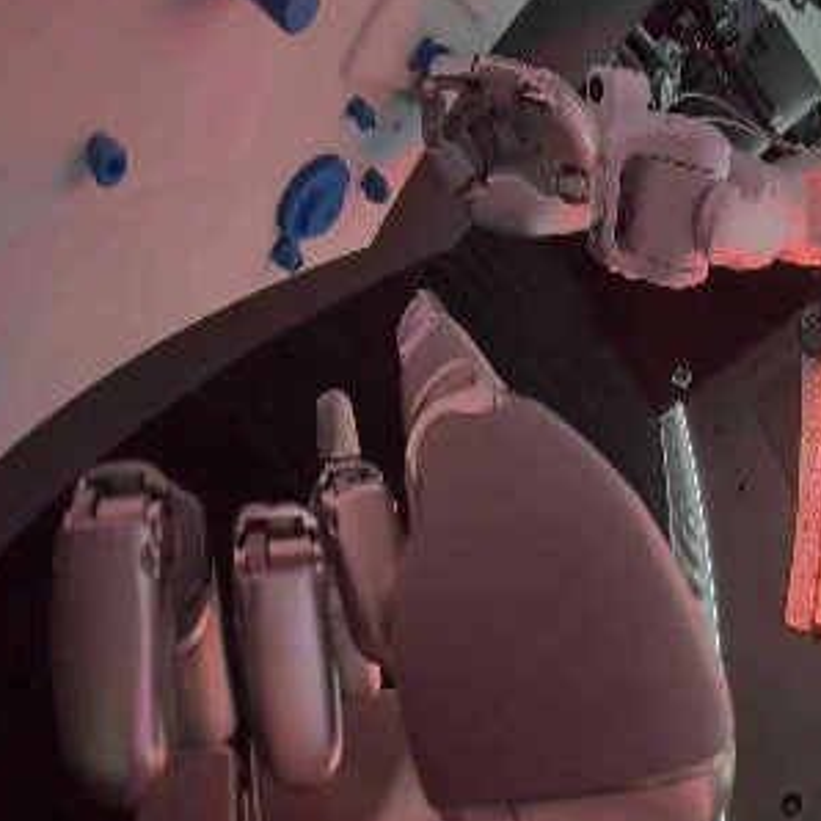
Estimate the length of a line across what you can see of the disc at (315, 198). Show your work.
Real span ~ 5.8 cm
Edges: (283, 231), (346, 169)
Apparent span = sqrt((346 - 283)**2 + (231 - 169)**2) = 88 px
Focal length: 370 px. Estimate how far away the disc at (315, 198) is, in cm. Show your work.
Depth = focal length * real span / apparent span = 370 * 5.8 / 88 = 24.4 cm
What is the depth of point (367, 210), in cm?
33.9
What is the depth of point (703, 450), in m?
1.937
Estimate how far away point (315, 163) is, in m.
0.214
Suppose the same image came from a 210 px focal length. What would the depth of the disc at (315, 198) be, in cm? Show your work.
Depth = focal length * real span / apparent span = 210 * 5.8 / 88 = 13.8 cm
